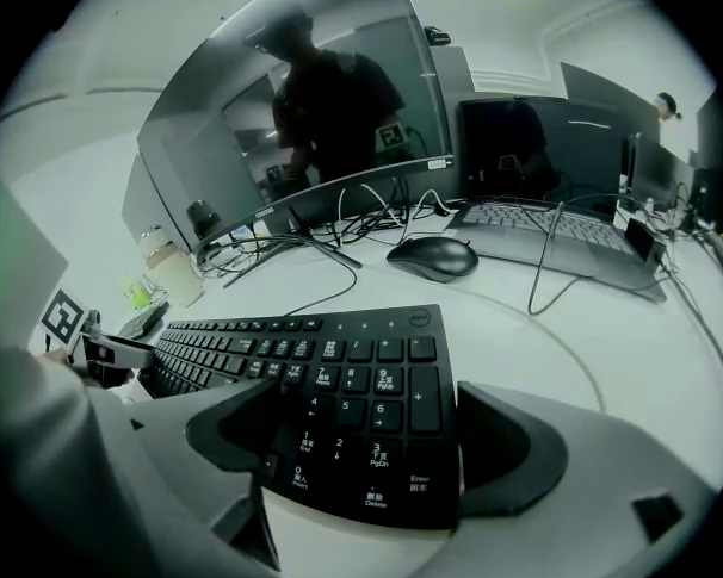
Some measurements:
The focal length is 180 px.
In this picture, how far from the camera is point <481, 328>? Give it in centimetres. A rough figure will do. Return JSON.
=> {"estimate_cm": 13}
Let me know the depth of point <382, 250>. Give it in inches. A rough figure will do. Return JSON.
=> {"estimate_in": 11}
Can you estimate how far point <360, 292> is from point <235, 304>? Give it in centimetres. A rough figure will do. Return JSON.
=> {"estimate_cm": 23}
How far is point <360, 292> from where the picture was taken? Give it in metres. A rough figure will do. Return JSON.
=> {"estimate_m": 0.21}
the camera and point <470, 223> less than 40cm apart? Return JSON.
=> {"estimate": true}
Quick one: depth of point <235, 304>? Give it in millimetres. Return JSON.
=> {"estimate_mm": 275}
